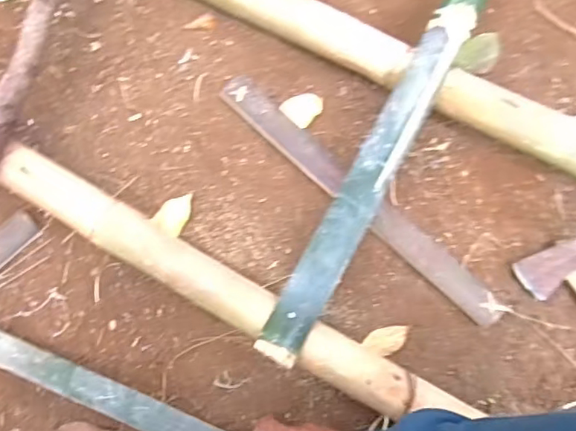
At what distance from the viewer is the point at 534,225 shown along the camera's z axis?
704mm

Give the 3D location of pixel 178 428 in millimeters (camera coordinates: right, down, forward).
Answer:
(-109, 211, 517)

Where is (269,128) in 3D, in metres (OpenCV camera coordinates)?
(-0.027, -0.103, 0.676)

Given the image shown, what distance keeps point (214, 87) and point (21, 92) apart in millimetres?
230

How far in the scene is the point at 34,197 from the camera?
57.8cm

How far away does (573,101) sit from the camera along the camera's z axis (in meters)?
0.759

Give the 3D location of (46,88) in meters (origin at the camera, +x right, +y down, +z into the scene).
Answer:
(-0.313, -0.165, 0.677)

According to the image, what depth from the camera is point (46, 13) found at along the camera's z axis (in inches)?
24.04

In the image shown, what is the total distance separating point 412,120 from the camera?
629 mm

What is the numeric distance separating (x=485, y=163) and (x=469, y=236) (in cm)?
10.1

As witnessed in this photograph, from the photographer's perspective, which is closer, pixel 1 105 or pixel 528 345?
pixel 1 105

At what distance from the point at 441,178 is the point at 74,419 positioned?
0.513 meters

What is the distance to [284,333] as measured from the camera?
0.547 metres

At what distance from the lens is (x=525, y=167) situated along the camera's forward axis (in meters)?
0.731

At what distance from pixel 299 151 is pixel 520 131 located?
0.237 m

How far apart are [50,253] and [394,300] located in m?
0.396

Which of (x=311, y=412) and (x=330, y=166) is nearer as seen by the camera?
(x=311, y=412)

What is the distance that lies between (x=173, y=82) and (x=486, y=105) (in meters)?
0.359

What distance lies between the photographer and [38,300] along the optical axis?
1.885 ft

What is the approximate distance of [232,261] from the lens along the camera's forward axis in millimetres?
628

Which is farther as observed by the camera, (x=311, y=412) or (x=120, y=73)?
(x=120, y=73)
